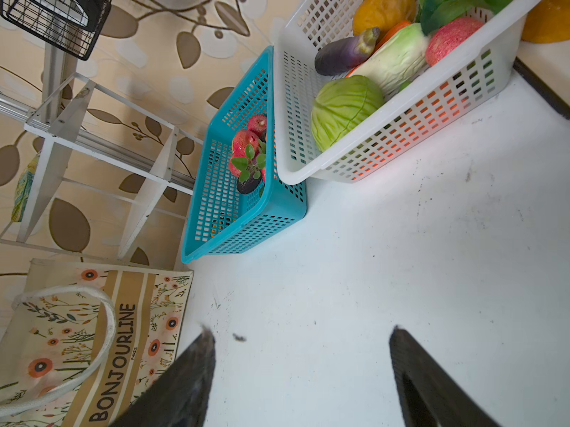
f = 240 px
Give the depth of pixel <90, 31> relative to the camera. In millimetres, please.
378 millimetres, roughly.

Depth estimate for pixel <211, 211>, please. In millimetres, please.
That's 514 millimetres.

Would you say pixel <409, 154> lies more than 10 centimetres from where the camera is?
yes

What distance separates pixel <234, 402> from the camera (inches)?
About 15.1 inches from the camera.

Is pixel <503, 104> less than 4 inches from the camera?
no

